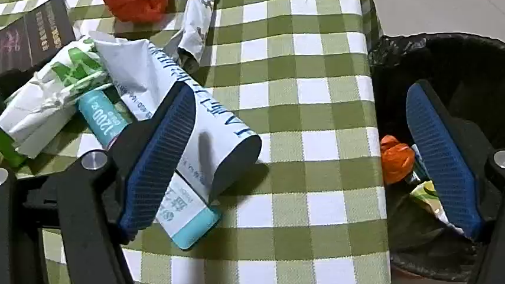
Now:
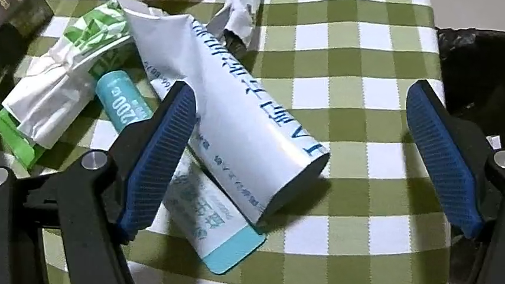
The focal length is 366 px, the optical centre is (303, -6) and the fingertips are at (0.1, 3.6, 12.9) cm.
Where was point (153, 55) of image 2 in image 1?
[120, 75]
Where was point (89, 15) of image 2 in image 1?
[67, 48]
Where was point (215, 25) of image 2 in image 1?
[170, 46]
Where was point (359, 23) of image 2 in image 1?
[294, 35]
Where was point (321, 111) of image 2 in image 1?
[262, 109]
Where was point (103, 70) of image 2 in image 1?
[83, 90]
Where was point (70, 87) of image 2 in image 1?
[53, 106]
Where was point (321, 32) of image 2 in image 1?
[262, 45]
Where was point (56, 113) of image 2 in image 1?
[40, 127]
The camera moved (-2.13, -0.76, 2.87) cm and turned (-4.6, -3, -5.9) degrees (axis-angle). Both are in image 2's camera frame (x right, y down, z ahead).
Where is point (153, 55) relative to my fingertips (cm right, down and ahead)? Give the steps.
In image 1: (120, 75)
Lens distortion: too large to triangulate
Depth by eye ≈ 13.1 cm
Right of the camera ≈ -5.7 cm
Down from the camera ≈ 2.3 cm
From the fingertips = (right, down, depth) - fingertips = (-5.7, 2.3, 13.1) - (0.1, 3.6, 12.9) = (-5.8, -1.3, 0.2) cm
If I closed now, would that point be between the fingertips? no
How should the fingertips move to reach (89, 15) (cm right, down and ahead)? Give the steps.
In image 1: (67, 48)
Lens distortion: too large to triangulate
Depth by eye ≈ 14.1 cm
Right of the camera ≈ -9.4 cm
Down from the camera ≈ 0.9 cm
From the fingertips = (right, down, depth) - fingertips = (-9.4, 0.9, 14.1) - (0.1, 3.6, 12.9) = (-9.5, -2.7, 1.2) cm
If I closed now, would that point be between the fingertips? no
